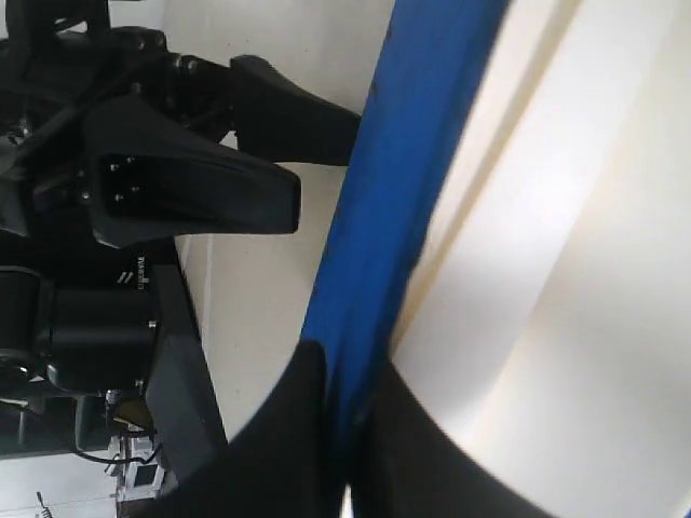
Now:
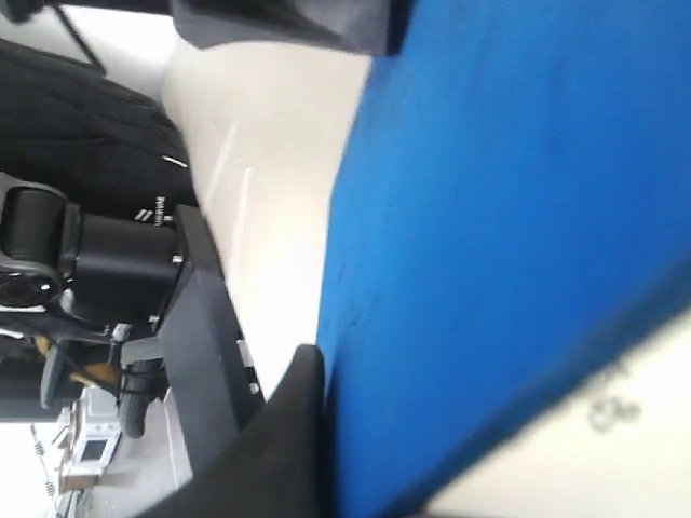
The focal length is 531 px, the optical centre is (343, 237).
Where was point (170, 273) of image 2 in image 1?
[147, 337]
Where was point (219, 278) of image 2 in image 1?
[194, 340]
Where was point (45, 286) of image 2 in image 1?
[23, 369]
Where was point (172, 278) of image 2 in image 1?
[150, 342]
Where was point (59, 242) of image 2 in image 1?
[34, 322]
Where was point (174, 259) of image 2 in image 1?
[149, 324]
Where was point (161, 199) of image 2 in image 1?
[141, 258]
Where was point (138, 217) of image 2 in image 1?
[120, 280]
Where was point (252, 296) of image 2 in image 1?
[219, 361]
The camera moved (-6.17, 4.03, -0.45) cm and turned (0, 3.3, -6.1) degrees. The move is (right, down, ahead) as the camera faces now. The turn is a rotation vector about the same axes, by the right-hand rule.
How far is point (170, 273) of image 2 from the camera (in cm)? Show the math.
Match in image 1: (147, 337)
Lens distortion: small
With the camera's turn undone = (147, 337) rotated by (0, -3.3, 6.1) degrees = (102, 316)
Shift in x = 102 − 170 = -68 px
Pixels from centre = 102 − 343 = -241 px
Depth = (focal length × move right − pixels from centre × move ahead) / shift = (531 × (-6.17) − (-241) × (-0.45)) / (-68) = (-3276.27 − 108.45) / (-68) = -3384.72 / (-68) = 49.8 cm
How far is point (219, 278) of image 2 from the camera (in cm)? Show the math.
Match in image 1: (194, 340)
Lens distortion: small
With the camera's turn undone = (194, 340) rotated by (0, -3.3, 6.1) degrees = (150, 324)
Shift in x = 150 − 219 = -69 px
Pixels from centre = 150 − 343 = -193 px
Depth = (focal length × move right − pixels from centre × move ahead) / shift = (531 × (-6.17) − (-193) × (-0.45)) / (-69) = (-3276.27 − 86.85) / (-69) = -3363.12 / (-69) = 48.7 cm
